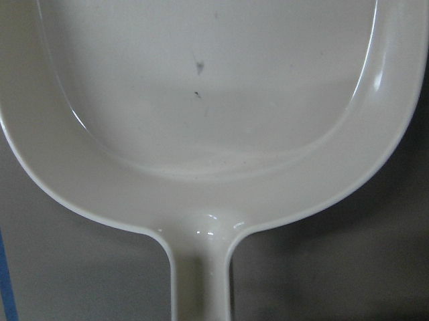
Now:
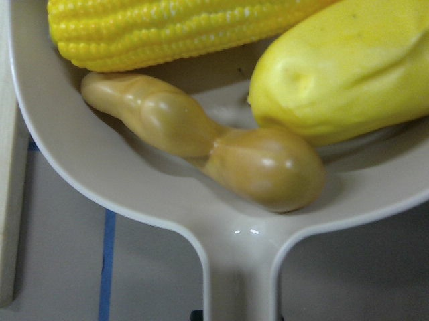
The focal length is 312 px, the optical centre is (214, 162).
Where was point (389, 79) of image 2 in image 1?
out of view
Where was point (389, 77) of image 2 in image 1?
out of view
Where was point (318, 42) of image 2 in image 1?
out of view
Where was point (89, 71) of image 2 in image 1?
out of view
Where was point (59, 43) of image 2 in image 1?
out of view
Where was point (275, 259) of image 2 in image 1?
moved
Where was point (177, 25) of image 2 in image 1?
out of view
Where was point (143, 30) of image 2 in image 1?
out of view
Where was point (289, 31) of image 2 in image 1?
out of view
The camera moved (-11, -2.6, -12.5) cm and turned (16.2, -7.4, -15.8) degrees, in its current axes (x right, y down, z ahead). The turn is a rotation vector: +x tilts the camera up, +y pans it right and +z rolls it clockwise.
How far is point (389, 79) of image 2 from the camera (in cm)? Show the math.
In image 1: out of view, so can't triangulate
Depth by eye ≈ 11.8 cm
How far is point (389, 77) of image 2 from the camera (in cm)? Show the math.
In image 1: out of view, so can't triangulate
Depth by eye ≈ 11.8 cm
